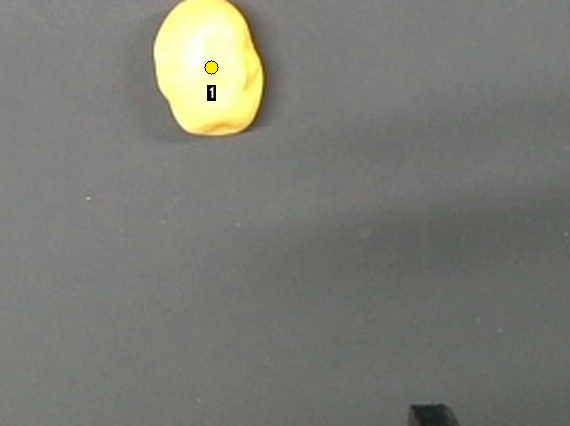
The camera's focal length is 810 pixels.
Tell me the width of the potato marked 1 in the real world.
7.0 cm.
